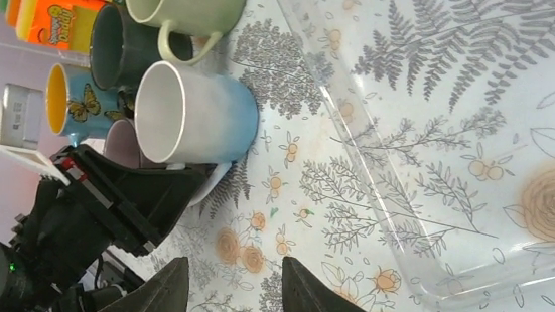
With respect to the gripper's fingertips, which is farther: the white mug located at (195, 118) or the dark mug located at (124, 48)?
the dark mug
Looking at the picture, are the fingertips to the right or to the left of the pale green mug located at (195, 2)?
right
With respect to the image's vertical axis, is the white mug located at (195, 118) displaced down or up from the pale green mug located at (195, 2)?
down
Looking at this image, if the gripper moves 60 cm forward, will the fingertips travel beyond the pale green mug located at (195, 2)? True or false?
true
